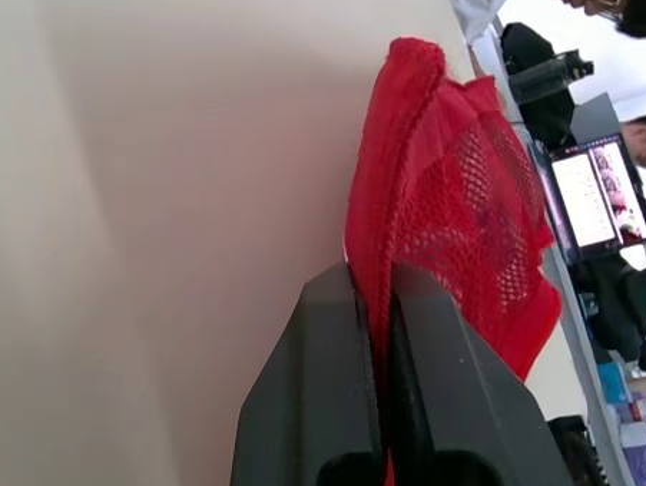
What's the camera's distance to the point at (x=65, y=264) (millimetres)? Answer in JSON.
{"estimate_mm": 83}
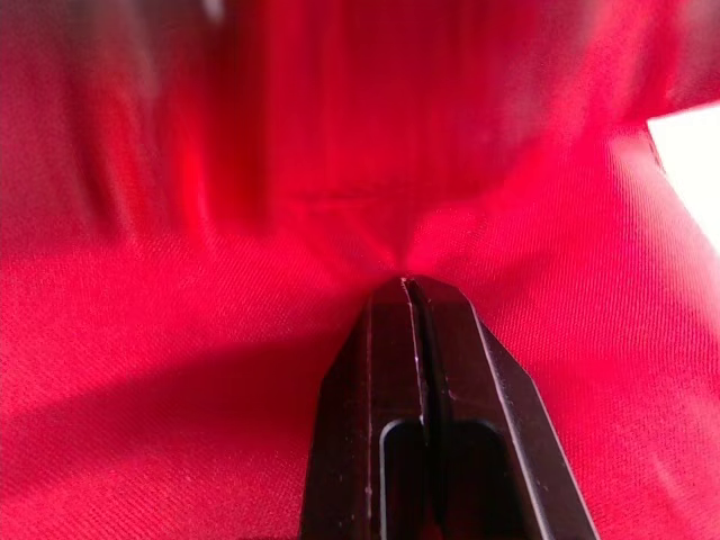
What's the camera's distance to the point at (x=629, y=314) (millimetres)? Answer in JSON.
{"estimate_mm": 92}
